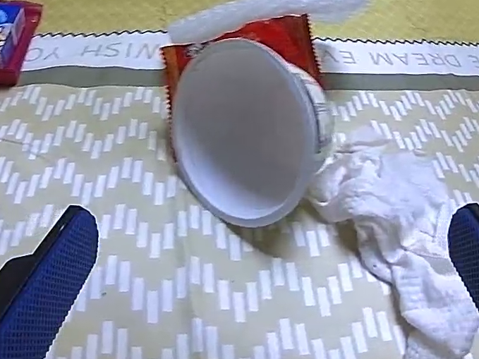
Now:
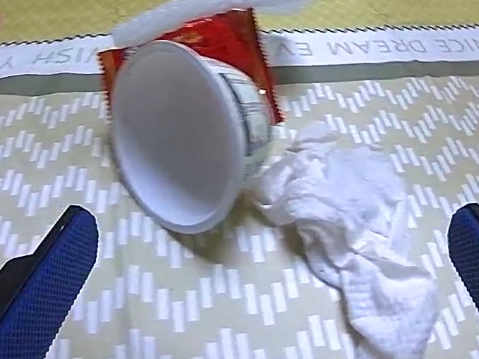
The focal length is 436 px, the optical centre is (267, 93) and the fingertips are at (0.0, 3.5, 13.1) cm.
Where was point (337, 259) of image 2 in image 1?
[389, 255]
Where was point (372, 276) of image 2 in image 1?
[423, 270]
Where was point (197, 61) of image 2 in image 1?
[276, 60]
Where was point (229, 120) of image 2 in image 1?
[304, 119]
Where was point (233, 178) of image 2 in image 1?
[303, 174]
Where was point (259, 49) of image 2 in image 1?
[313, 54]
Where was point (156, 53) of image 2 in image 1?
[230, 50]
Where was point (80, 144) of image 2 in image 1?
[134, 137]
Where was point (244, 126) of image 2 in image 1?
[316, 125]
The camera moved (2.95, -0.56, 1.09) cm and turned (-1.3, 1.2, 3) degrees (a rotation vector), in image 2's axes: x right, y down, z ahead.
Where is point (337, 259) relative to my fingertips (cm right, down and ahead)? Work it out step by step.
Match in image 1: (389, 255)
Lens distortion: too large to triangulate
Depth: about 20.6 cm
Right of the camera: about 3.5 cm
Down from the camera: about 8.4 cm
From the fingertips = (right, down, depth) - fingertips = (3.5, 8.4, 20.6) - (0.0, 3.5, 13.1) = (3.5, 4.9, 7.5) cm
Would the fingertips close on that exact spot? no
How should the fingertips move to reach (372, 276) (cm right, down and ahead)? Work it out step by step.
Match in image 1: (423, 270)
Lens distortion: too large to triangulate
Depth: about 18.9 cm
Right of the camera: about 5.0 cm
Down from the camera: about 8.6 cm
From the fingertips = (right, down, depth) - fingertips = (5.0, 8.6, 18.9) - (0.0, 3.5, 13.1) = (5.0, 5.1, 5.8) cm
Would the fingertips close on that exact spot? no
